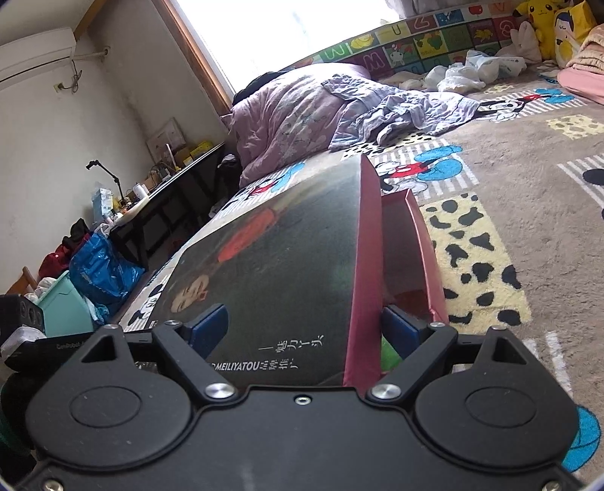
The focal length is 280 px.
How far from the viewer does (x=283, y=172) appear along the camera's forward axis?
3.452ft

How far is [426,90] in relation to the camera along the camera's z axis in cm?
106.7

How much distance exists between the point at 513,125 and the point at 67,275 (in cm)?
163.5

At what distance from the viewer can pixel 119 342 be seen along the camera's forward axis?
67 millimetres

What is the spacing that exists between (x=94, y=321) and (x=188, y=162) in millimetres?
1218

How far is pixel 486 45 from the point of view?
0.98 m

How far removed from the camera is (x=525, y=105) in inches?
21.30

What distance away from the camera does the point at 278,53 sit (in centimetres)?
142.2

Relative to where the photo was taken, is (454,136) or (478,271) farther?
(454,136)

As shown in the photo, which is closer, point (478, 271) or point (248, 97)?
point (478, 271)

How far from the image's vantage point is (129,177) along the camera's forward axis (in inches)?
68.44

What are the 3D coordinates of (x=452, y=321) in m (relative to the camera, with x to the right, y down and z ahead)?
(0.146, 0.076, 0.243)

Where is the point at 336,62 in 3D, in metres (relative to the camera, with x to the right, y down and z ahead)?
(0.179, -0.989, 1.289)

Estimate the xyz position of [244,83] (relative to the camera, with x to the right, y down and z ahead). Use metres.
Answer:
(-0.383, -1.053, 1.592)

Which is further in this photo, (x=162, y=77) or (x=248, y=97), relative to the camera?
(x=162, y=77)

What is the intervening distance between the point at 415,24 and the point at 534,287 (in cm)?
147.4

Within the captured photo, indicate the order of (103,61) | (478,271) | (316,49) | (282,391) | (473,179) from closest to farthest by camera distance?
(282,391), (478,271), (473,179), (316,49), (103,61)

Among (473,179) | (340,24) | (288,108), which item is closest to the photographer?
(473,179)

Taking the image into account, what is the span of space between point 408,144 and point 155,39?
1.94m

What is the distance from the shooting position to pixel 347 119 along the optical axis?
3.129 feet

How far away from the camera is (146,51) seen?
1463 millimetres

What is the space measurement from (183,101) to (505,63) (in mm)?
1942

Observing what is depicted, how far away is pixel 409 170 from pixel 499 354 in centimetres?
54.0
